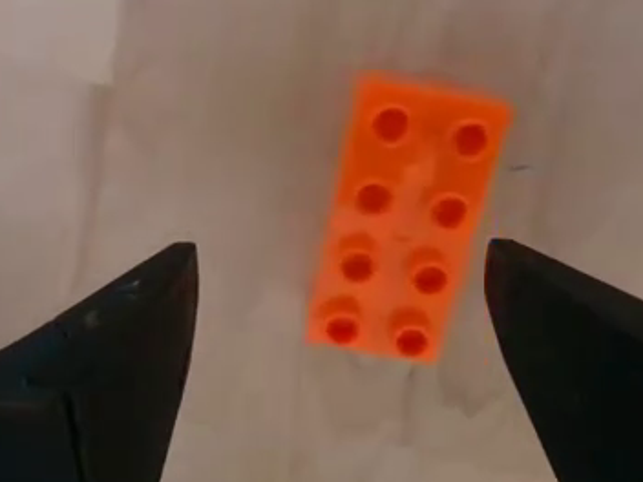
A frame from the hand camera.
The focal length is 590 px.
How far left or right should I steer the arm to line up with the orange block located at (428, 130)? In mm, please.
About 19 millimeters right.
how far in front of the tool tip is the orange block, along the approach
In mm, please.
Close to 19 millimeters.
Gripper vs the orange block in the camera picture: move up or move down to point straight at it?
Up, as the camera sees it.
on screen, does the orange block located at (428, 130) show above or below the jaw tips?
In the photo, the orange block located at (428, 130) is above the jaw tips.
